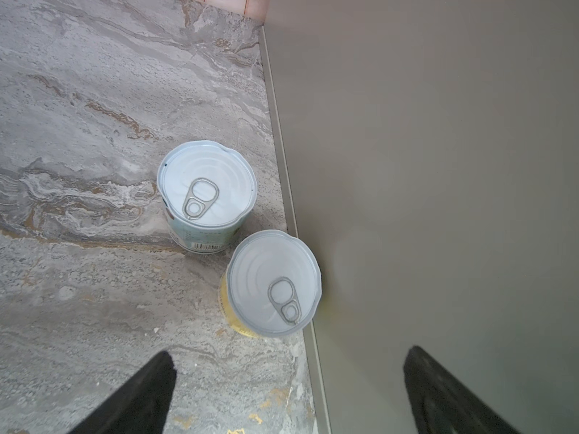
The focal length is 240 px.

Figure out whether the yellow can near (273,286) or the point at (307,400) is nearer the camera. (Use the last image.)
the yellow can near (273,286)
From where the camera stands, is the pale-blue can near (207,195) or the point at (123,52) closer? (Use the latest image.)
the pale-blue can near (207,195)
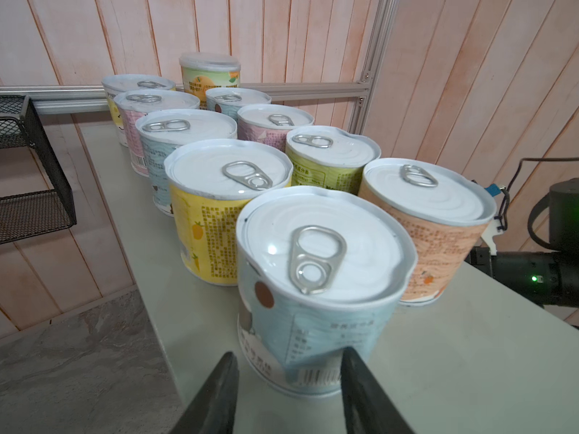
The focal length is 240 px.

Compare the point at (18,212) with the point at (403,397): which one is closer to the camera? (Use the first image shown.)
the point at (403,397)
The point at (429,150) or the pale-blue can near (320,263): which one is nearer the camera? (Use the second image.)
the pale-blue can near (320,263)
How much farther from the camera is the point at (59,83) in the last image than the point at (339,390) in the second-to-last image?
18.3 cm
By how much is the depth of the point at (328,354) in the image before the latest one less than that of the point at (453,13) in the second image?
36.4 cm
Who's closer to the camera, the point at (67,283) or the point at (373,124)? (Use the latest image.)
the point at (67,283)
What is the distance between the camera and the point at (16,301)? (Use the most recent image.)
approx. 45.0 cm
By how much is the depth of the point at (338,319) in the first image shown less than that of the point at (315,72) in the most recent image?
45.5 cm
